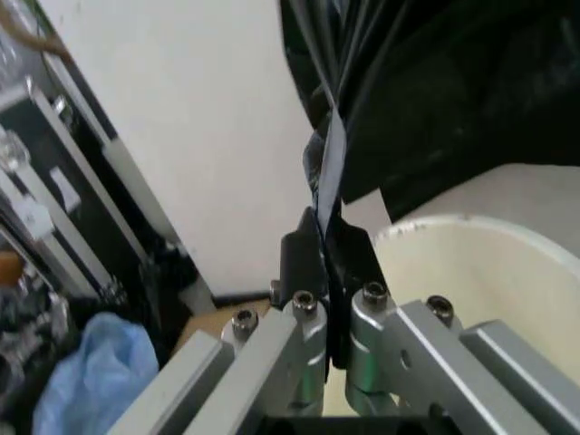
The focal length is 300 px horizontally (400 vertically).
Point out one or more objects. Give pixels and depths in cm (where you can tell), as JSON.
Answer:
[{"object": "trash bin", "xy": [471, 263], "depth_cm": 30.5}, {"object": "garbage bag", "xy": [333, 173]}]

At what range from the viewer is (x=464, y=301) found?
325 millimetres

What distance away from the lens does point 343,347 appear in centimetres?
9.6

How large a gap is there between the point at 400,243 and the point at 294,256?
0.266 m

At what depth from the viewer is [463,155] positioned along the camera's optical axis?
403 millimetres

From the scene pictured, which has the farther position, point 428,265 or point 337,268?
point 428,265

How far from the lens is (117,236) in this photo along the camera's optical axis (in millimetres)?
1141

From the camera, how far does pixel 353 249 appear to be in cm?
11.0

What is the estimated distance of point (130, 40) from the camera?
23.28 inches

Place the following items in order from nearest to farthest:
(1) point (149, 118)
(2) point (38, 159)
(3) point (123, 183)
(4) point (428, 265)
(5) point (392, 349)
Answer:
(5) point (392, 349), (4) point (428, 265), (1) point (149, 118), (2) point (38, 159), (3) point (123, 183)

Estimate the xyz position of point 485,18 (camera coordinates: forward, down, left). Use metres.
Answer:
(0.313, -0.162, -0.215)

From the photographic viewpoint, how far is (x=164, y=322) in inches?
35.77

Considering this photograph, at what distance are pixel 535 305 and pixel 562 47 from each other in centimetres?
20.1

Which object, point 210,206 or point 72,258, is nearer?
point 210,206

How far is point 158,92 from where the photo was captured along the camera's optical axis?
2.059 ft

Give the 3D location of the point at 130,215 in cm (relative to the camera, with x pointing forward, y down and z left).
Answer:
(122.7, -1.4, 64.8)

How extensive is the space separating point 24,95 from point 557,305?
4.304 feet

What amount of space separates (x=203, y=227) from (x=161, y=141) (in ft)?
0.642
